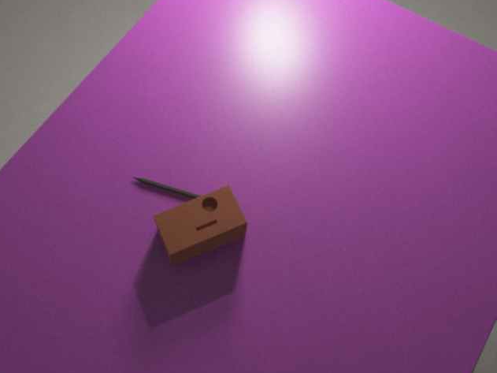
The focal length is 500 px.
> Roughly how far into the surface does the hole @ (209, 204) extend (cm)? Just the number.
0.8
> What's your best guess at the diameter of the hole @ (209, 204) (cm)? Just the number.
2.2
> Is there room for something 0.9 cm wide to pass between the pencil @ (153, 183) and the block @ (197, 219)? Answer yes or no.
No
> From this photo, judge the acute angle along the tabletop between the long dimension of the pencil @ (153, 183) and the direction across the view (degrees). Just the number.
17
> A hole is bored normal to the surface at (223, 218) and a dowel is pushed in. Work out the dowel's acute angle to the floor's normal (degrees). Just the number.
0
